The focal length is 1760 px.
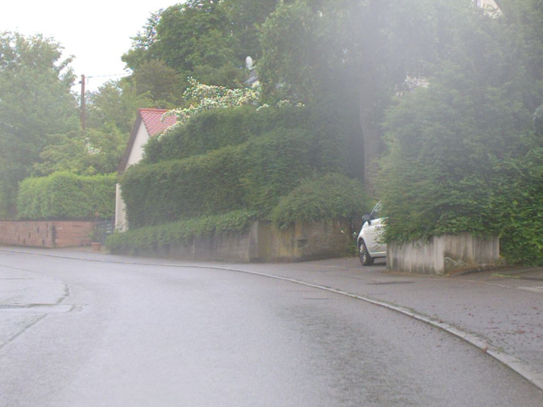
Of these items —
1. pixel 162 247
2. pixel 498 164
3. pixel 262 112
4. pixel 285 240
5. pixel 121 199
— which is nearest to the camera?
pixel 498 164

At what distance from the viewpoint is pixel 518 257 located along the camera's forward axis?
30217 millimetres

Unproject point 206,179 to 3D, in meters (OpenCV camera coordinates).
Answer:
(-2.06, -0.75, 55.72)

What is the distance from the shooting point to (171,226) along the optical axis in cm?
5871

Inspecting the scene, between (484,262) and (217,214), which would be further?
(217,214)

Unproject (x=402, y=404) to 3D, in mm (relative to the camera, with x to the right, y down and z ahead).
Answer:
(808, 1226, 10816)

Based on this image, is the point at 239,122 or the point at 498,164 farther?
the point at 239,122

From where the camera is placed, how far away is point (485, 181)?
29.9 m

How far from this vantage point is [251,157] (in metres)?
51.2

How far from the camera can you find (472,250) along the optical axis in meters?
30.0

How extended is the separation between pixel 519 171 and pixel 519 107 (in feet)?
3.57

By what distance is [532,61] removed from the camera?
3037cm

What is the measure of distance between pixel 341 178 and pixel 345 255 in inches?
91.8

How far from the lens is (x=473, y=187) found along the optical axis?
29.9 meters

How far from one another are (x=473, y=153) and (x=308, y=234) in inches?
650

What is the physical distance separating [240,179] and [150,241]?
10378mm

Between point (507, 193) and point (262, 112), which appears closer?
point (507, 193)

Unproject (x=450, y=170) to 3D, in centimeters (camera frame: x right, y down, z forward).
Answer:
(306, -56, 3005)

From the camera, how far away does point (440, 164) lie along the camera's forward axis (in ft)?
101

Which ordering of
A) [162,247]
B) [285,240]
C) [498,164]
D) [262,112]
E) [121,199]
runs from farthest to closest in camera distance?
1. [121,199]
2. [162,247]
3. [262,112]
4. [285,240]
5. [498,164]

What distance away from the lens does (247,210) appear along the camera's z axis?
163 ft

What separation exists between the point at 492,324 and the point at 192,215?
4207cm

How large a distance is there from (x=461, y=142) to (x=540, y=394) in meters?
18.6
